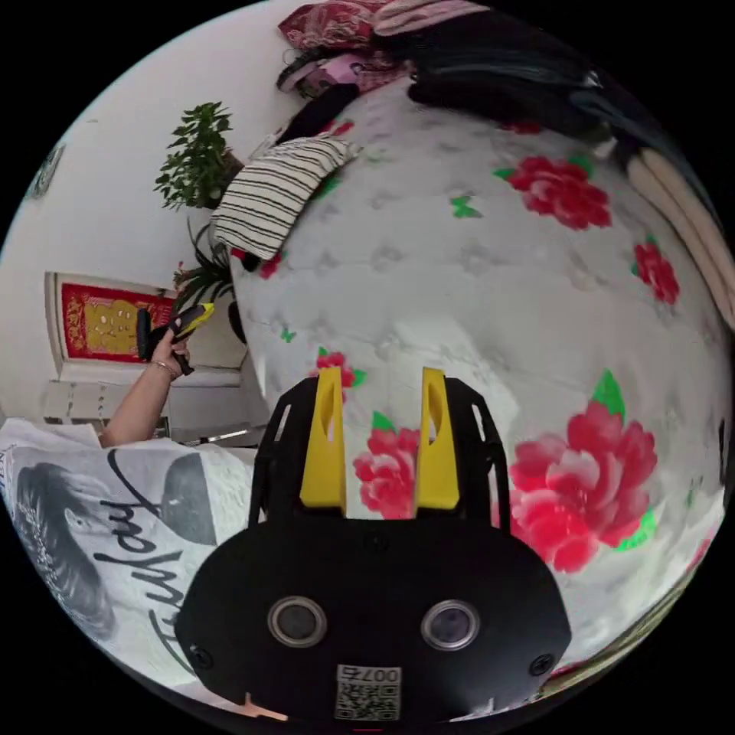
The surface at (345,266) is less than 100 millimeters from camera, true?
No

The surface at (291,302) is less than 700 millimeters from camera, true?
Yes

The surface at (495,255) is less than 300 millimeters from camera, true?
Yes

The surface at (460,420) is less than 60 millimeters from camera, true?
No

